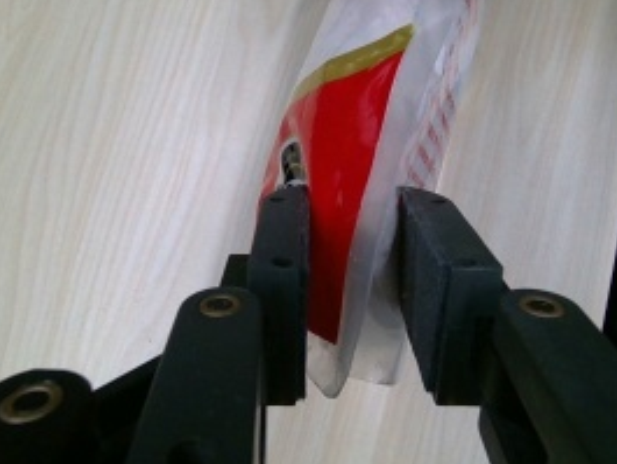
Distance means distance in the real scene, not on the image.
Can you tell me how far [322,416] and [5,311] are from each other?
0.213 m

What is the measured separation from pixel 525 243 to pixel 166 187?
0.744 feet

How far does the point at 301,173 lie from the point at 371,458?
8.70 inches

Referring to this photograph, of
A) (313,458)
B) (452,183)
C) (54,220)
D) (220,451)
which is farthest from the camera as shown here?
(54,220)

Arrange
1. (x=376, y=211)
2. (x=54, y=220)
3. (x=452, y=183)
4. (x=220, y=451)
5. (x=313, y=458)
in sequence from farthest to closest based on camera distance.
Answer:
1. (x=54, y=220)
2. (x=452, y=183)
3. (x=313, y=458)
4. (x=376, y=211)
5. (x=220, y=451)

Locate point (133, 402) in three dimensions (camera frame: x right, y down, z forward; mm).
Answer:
(-24, 23, 69)

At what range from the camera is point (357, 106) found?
10.2 cm

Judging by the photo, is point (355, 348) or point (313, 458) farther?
point (313, 458)

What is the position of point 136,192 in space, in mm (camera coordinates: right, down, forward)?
(-113, -26, 334)

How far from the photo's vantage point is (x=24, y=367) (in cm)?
31.8

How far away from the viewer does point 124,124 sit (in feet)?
1.131

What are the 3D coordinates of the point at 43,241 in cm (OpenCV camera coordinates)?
(-17.4, 0.6, 33.4)

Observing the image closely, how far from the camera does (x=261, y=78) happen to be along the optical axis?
340 millimetres

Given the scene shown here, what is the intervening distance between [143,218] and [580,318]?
298mm

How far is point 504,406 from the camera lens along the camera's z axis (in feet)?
0.245

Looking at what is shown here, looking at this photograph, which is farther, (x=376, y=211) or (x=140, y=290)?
(x=140, y=290)

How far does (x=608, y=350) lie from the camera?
64 millimetres

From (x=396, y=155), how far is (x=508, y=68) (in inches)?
10.28

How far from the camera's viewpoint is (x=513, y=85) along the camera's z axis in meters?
0.318

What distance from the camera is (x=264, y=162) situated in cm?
32.7

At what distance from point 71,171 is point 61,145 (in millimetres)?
21

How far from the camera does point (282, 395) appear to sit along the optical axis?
88 mm
